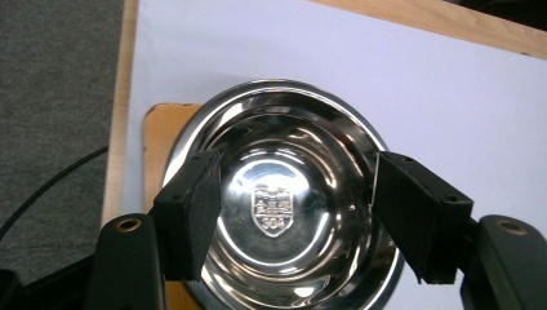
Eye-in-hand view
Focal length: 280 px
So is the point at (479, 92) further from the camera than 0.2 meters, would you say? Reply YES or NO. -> YES
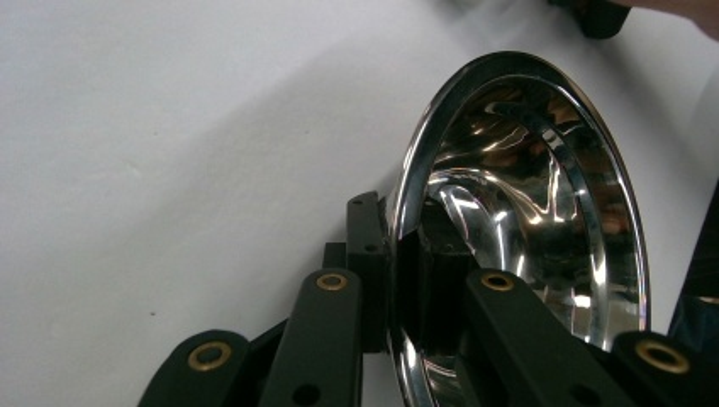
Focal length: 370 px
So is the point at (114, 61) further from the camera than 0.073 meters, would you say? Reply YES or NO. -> YES
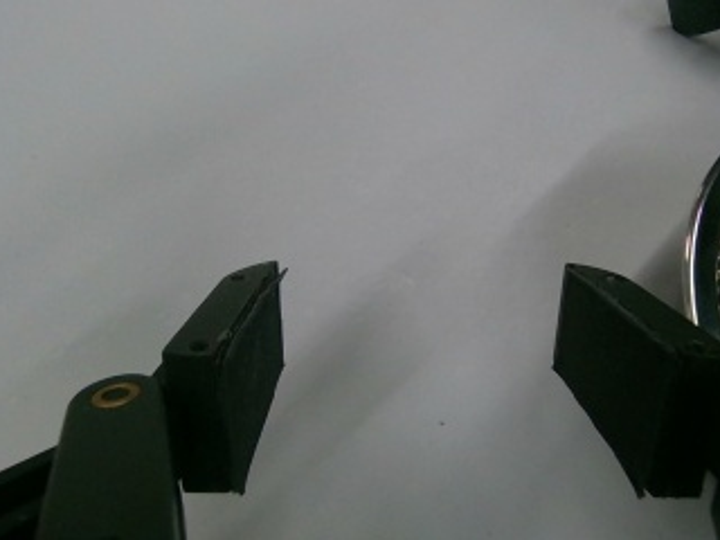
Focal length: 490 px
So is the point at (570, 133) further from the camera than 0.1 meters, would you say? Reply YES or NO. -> YES
